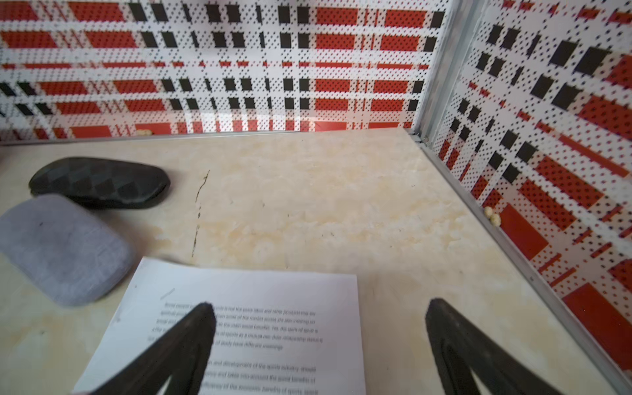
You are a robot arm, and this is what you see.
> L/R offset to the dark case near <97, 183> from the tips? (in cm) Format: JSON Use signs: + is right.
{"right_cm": -27.1}
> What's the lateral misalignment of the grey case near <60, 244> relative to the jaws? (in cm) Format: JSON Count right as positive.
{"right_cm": -24.2}
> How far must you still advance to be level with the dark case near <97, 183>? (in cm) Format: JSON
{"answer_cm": 18.1}
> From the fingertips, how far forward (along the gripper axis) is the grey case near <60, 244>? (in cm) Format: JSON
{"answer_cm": 10.0}
